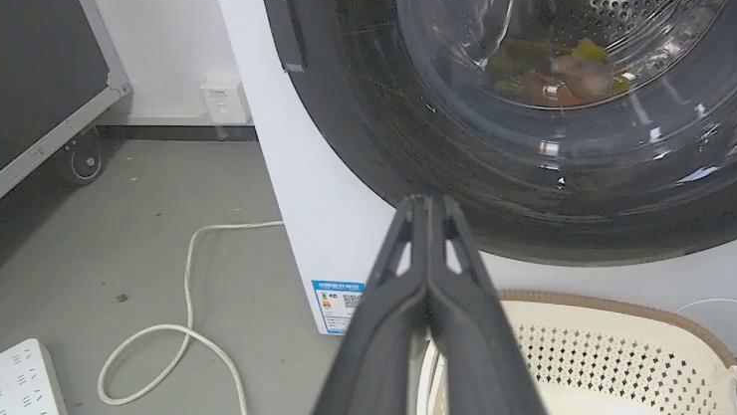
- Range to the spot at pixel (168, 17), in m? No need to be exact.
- 1.07 meters.
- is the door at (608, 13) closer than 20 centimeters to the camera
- no
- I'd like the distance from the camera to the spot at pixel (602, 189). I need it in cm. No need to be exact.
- 41 centimeters, roughly.
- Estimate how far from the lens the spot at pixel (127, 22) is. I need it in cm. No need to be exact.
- The spot at pixel (127, 22) sits about 110 centimeters away.
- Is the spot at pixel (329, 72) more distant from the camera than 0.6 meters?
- no
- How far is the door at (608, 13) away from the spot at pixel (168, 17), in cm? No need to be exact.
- 96 centimeters
